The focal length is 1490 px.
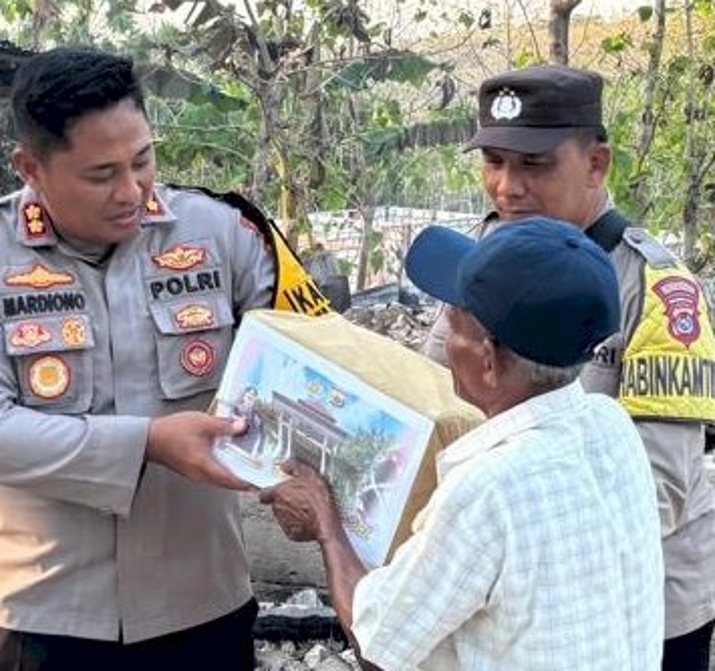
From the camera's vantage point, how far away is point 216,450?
89.0 inches

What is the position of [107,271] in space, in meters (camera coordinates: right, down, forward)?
(-0.42, -0.11, 2.47)

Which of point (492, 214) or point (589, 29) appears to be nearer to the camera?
point (492, 214)

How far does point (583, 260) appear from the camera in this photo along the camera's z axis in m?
1.85

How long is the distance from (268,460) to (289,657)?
2951mm

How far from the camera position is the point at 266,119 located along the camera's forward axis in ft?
25.0

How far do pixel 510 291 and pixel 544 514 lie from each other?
27cm

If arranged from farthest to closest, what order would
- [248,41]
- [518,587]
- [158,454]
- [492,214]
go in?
[248,41] > [492,214] > [158,454] > [518,587]

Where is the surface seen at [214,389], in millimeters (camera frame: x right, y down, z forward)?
(-242, 92, 2506)

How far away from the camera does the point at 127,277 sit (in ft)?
8.07

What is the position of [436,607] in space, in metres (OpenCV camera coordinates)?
(0.10, 0.33, 1.80)

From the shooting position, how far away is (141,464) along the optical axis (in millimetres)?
2310

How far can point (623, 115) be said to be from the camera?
33.3 ft

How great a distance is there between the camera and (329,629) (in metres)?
5.04

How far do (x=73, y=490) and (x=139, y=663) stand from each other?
0.35m

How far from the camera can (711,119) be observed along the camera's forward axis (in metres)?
10.1

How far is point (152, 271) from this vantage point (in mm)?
2474

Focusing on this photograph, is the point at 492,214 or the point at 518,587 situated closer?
the point at 518,587

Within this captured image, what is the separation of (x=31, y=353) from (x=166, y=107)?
9.71 m

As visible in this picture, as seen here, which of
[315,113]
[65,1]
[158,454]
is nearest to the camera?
[158,454]

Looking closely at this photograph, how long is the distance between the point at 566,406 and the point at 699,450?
2.89ft

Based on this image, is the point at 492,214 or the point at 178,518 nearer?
the point at 178,518

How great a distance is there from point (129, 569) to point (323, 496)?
1.51ft
